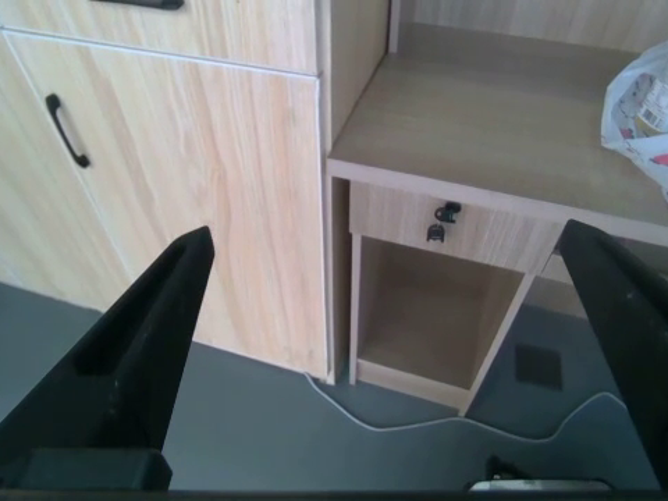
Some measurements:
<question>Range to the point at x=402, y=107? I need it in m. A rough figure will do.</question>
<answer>0.63 m</answer>
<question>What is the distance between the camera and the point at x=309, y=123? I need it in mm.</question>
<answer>532 mm</answer>
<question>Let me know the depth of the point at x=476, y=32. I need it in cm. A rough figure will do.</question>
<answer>78 cm</answer>
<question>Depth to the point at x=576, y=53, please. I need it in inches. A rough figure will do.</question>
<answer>29 in</answer>
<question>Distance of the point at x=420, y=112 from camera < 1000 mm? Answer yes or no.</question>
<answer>yes</answer>
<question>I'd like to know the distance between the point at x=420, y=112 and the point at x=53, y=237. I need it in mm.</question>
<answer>727 mm</answer>
